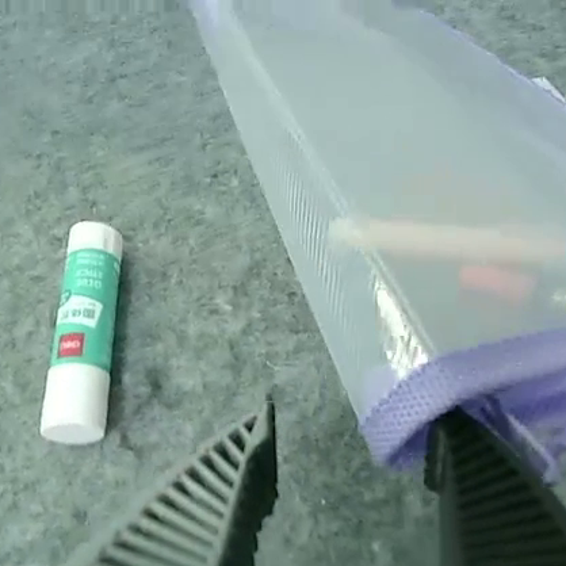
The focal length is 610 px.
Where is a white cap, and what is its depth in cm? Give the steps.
Pixel: (77, 386)
Edge pixels: (71, 443), (78, 365)
Size in pixels = sqrt((78 - 71)^2 + (443 - 365)^2) = 78 px
Actual size ≈ 2.6 cm
Depth = focal length * actual size / size in pixels = 610 * 2.6 / 78 = 20.3 cm
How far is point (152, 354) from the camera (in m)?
0.222
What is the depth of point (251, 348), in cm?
21.8
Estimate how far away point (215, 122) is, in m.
0.276
